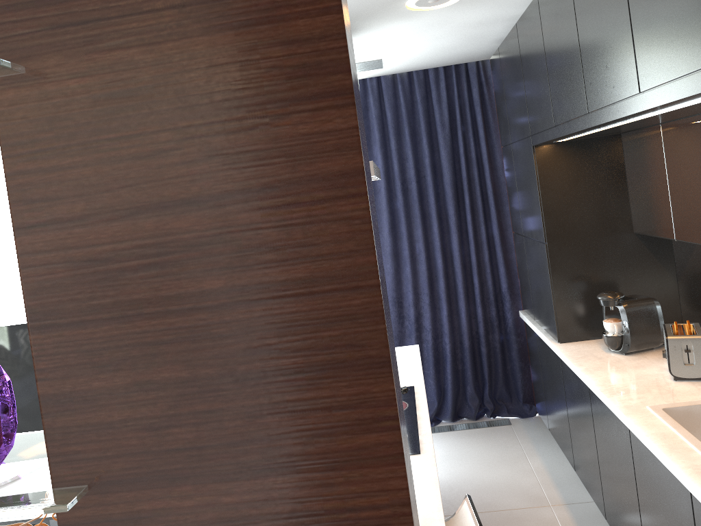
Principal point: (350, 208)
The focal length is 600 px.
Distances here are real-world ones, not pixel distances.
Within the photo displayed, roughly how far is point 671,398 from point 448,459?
1760 mm

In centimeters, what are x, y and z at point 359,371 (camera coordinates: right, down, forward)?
(1, 12, 45)

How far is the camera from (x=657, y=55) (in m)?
1.70

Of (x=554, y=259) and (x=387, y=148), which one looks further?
(x=387, y=148)

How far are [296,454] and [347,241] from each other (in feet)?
0.54

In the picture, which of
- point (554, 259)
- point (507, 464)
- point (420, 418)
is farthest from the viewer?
point (507, 464)

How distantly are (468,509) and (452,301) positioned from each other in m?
2.61

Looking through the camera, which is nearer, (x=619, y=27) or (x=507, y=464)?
(x=619, y=27)

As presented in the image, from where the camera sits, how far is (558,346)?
3299 millimetres

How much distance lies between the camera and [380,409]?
1.47 feet

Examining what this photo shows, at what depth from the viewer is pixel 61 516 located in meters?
0.47

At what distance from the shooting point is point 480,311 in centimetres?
432

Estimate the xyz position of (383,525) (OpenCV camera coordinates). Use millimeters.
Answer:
(25, 236, 450)

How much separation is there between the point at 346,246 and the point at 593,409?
2798 mm

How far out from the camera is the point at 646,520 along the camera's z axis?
2.31 meters

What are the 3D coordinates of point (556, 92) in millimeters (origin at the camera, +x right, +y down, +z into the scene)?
(929, -526, 2722)

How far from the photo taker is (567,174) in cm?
332

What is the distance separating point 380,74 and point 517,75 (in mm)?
1124

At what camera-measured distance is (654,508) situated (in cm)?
221

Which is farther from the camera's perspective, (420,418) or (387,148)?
(387,148)

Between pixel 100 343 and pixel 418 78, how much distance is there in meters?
4.05

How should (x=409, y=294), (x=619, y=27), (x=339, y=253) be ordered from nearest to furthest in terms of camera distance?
(x=339, y=253), (x=619, y=27), (x=409, y=294)

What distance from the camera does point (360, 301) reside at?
45cm
